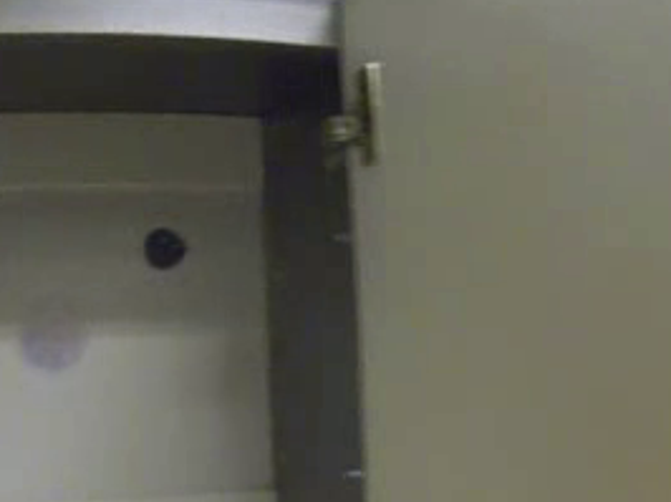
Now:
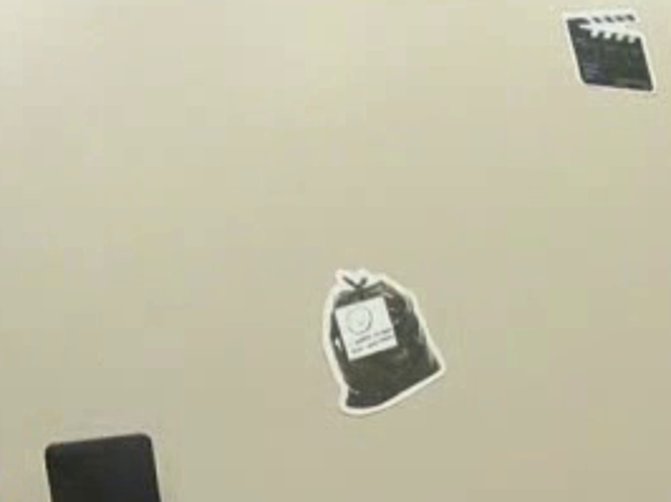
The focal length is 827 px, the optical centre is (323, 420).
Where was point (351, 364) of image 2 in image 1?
moved
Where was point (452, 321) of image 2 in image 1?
moved
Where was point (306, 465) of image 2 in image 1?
moved
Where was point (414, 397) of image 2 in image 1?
moved
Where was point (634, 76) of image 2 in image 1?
moved
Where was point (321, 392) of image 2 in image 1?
moved
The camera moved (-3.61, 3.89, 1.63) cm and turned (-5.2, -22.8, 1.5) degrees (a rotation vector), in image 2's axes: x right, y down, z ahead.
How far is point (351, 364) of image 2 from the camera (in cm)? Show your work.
Match in image 1: it moved, so can't triangulate
Estimated depth ~ 29.0 cm
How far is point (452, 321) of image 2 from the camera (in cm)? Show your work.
Match in image 1: it moved, so can't triangulate
Estimated depth ~ 30.2 cm
